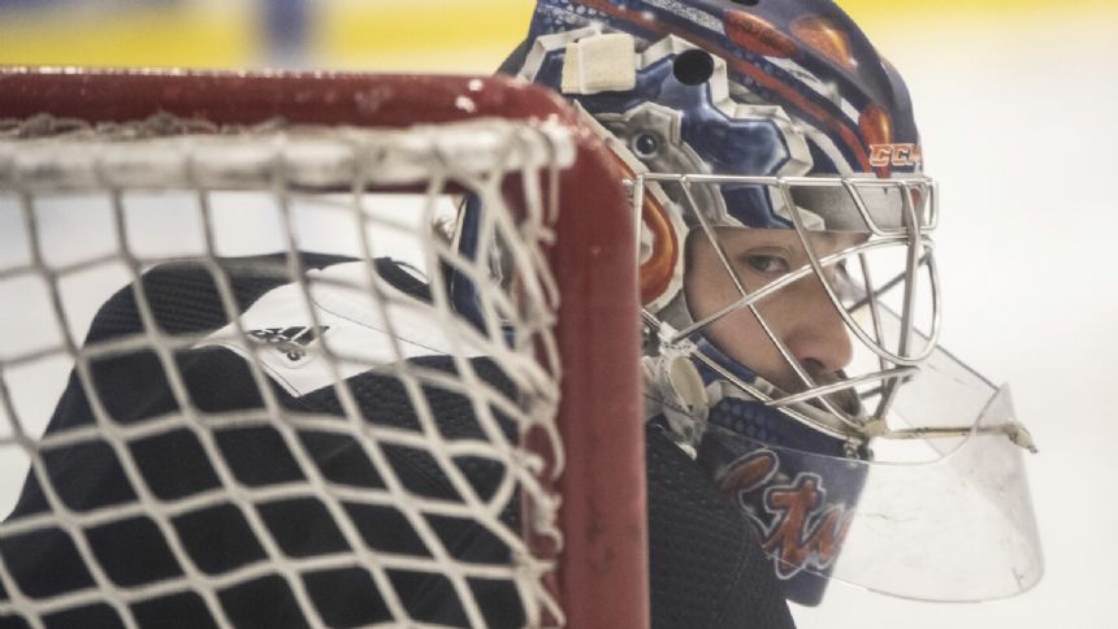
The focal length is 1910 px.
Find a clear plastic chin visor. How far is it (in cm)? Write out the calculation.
Location: (900, 498)
Endpoints: (731, 498), (1027, 498)
Apparent size = 1027 - 731 = 296 px
True size ≈ 17.5 cm
Depth = focal length * true size / apparent size = 1910 * 17.5 / 296 = 112.9 cm
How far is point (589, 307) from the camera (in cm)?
78.5
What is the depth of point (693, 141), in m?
1.095
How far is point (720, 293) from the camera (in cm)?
111.5
